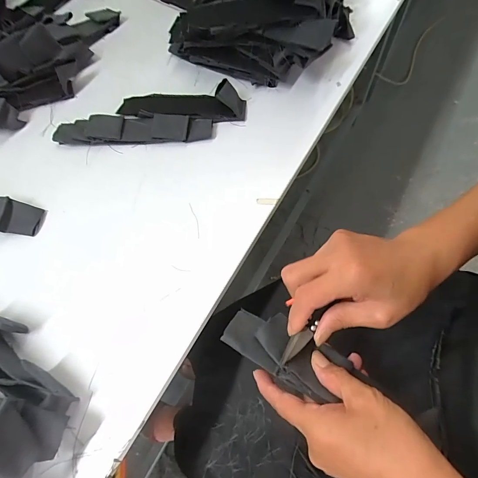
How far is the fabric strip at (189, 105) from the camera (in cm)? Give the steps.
Opposite edges: (117, 109), (246, 103)
Actual span ≈ 20.0 cm
Span in the image = √((246 - 117)² + (109 - 103)²) = 129 px
Focal length ≈ 320 px
Distance = focal length × actual span / span in the image = 320 × 20.0 / 129 = 49.6 cm
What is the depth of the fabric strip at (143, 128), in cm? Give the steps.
Opposite edges: (55, 130), (213, 128)
Actual span ≈ 23.6 cm
Span in the image = √((213 - 55)² + (130 - 128)²) = 158 px
Distance = focal length × actual span / span in the image = 320 × 23.6 / 158 = 47.8 cm
